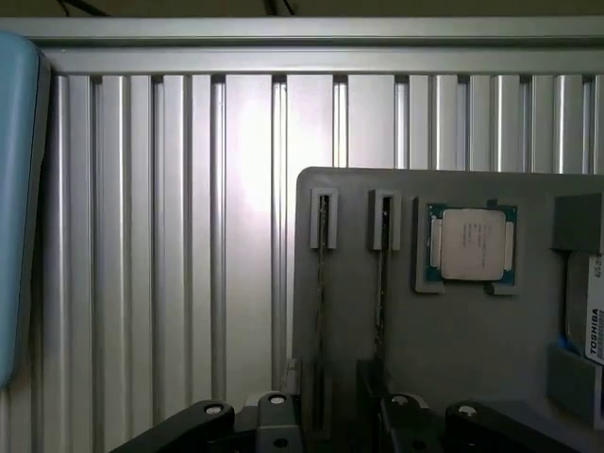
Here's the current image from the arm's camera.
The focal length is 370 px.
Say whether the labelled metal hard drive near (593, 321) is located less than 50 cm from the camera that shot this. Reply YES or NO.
YES

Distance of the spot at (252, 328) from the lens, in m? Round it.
0.24 m

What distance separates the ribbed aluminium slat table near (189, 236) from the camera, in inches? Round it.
10 in

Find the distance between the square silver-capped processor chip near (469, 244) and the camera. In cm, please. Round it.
22 cm

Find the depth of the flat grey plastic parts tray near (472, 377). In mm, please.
234 mm

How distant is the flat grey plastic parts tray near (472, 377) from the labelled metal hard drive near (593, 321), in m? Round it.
0.07 m

